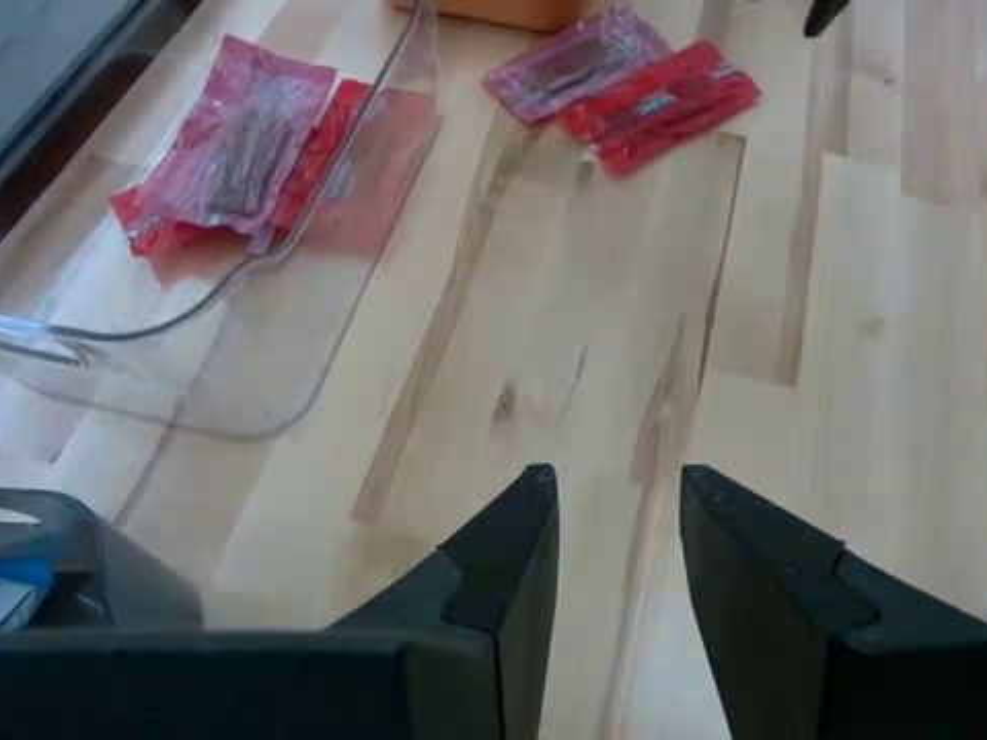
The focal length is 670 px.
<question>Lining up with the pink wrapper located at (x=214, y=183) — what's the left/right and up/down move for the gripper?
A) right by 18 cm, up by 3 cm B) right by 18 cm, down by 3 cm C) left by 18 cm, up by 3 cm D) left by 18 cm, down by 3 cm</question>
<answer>C)</answer>
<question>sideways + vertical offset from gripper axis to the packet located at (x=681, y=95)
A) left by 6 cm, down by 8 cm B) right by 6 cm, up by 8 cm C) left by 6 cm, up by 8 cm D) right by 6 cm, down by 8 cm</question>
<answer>B)</answer>
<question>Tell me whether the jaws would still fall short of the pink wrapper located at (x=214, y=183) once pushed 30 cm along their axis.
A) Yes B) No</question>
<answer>B)</answer>
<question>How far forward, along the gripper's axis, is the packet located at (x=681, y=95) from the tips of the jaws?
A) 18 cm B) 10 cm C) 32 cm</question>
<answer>C)</answer>
